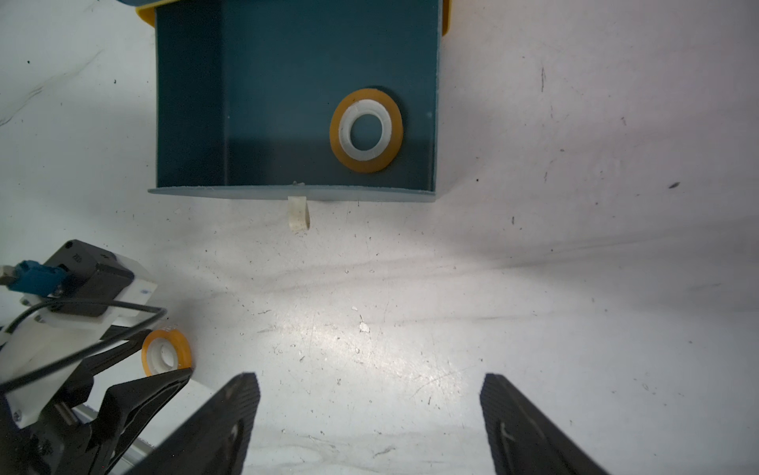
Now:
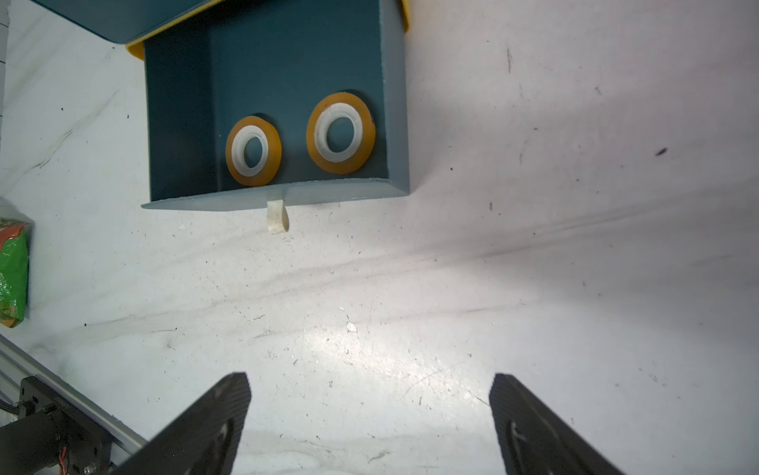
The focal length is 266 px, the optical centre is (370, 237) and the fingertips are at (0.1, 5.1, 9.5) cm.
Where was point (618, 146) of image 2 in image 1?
[636, 175]
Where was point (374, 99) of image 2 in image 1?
[406, 100]
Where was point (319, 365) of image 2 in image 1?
[328, 363]
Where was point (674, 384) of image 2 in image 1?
[663, 393]
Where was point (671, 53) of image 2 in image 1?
[692, 94]
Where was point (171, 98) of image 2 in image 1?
[181, 72]
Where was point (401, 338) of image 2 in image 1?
[415, 340]
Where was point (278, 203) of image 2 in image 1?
[301, 200]
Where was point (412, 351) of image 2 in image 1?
[425, 353]
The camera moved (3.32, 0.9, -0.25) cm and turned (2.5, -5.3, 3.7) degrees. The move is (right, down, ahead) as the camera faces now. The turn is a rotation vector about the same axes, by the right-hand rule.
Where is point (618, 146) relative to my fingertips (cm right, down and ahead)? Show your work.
In image 1: (636, 175)
Lens distortion: small
Corrected for the turn = (636, 175) rotated by (-2.5, 5.3, -3.7) degrees = (682, 162)
Disparity in x = 682 - 618 = 64 px
Pixels from centre = 682 - 370 = 312 px
Depth = (focal length * move right - pixels from centre * move ahead) / disparity = (266 * 3.32 - 312 * (-0.25)) / 64 = (883.12 - (-78)) / 64 = 961.12 / 64 = 15.0 cm
Right of the camera ~ 14.0 cm
Down from the camera ~ -4.8 cm
From the fingertips = (right, down, depth) - fingertips = (14.0, -4.8, 15.0) - (0.1, 5.1, 9.5) = (13.9, -9.9, 5.5) cm
Would closing now pinch that exact spot? no
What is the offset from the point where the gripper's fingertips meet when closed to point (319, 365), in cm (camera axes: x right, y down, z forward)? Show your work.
In image 1: (328, 363)
Lens distortion: small
Corrected for the turn = (328, 363) rotated by (-2.5, 5.3, -3.7) degrees = (361, 378)
Disparity in x = 361 - 319 = 42 px
Pixels from centre = 361 - 370 = -9 px
Depth = (focal length * move right - pixels from centre * move ahead) / disparity = (266 * 3.32 - (-9) * (-0.25)) / 42 = (883.12 - 2.25) / 42 = 880.87 / 42 = 21.0 cm
Right of the camera ~ -4.0 cm
Down from the camera ~ 9.4 cm
From the fingertips = (right, down, depth) - fingertips = (-4.0, 9.4, 21.0) - (0.1, 5.1, 9.5) = (-4.1, 4.3, 11.5) cm
Would closing now pinch that exact spot? no
